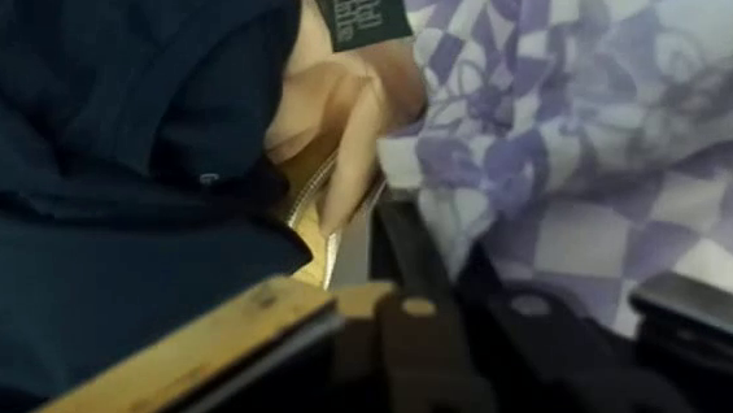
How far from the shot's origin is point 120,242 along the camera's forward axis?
31.4 centimetres

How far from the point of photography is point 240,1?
0.997 feet

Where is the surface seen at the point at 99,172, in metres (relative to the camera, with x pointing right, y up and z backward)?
(-0.088, 0.011, -0.304)

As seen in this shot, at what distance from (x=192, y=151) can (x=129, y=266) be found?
0.045m

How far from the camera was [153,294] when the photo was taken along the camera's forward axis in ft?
1.070

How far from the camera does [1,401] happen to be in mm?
338

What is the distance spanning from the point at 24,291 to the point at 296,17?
135mm

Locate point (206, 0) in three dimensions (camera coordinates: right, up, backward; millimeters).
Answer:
(-52, 67, -303)

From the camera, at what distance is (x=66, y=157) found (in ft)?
0.989

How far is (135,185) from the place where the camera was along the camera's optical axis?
309 mm

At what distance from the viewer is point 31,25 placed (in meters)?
0.295

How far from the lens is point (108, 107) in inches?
11.98

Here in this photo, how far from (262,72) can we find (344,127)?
5.3 centimetres

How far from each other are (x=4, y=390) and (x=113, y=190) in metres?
0.093

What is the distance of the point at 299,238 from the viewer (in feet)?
1.141

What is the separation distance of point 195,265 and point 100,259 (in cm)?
3.2

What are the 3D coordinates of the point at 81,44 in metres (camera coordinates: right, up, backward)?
(-0.094, 0.053, -0.302)
